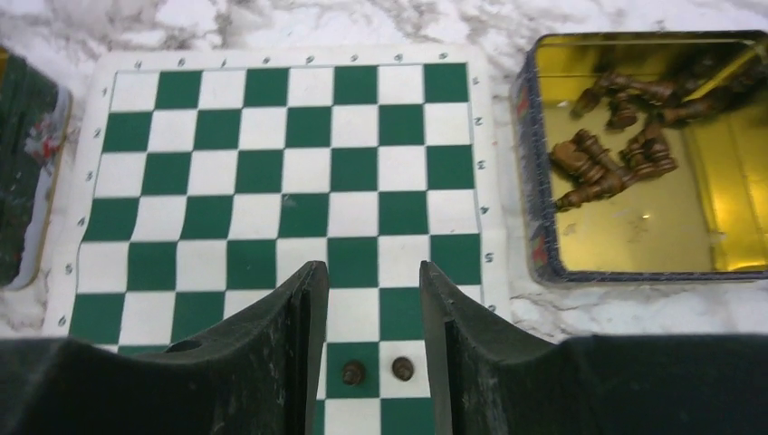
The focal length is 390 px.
required lateral move for the dark brown pawn at pixel (566,156) ... Right
TCP to the dark brown pawn at pixel (566,156) along tool axis ... 139mm
finger-to-board at pixel (270,160) gap ... 192mm
